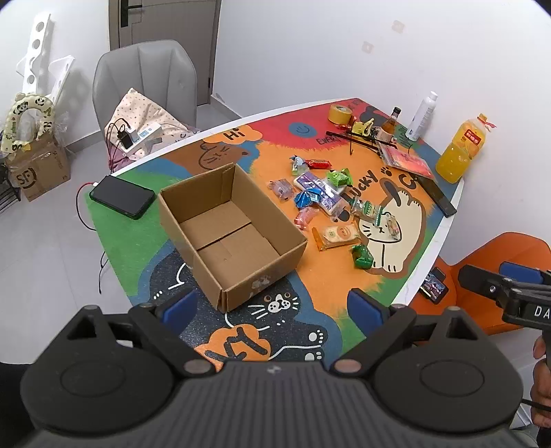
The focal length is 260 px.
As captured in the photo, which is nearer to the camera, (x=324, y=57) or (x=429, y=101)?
(x=429, y=101)

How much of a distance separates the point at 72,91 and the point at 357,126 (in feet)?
6.15

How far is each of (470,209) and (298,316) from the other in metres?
0.95

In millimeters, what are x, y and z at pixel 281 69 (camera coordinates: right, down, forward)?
(56, -1018, 1397)

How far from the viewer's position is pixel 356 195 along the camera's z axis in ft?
2.05

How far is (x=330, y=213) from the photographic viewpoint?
553mm

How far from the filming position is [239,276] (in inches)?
17.07

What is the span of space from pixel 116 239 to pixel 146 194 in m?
0.12

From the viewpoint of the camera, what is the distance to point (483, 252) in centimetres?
77.5

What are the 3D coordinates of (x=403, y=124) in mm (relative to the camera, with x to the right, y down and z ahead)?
(610, -494, 1010)

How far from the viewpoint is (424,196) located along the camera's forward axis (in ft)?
2.27

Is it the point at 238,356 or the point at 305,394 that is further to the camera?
the point at 238,356

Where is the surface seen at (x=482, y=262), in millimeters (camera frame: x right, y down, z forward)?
(830, 128, 756)

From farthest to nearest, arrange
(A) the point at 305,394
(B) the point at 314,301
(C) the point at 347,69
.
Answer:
(C) the point at 347,69 > (B) the point at 314,301 > (A) the point at 305,394

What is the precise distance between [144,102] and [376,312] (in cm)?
115.9

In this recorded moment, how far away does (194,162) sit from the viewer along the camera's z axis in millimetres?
594

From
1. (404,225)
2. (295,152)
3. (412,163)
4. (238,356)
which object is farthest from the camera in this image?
(412,163)

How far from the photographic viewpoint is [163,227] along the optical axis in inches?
17.13

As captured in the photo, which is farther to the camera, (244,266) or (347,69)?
(347,69)

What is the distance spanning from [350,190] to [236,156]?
303 mm

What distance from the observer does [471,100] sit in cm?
69.6

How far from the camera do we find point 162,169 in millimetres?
563

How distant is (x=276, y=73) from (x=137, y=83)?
918mm
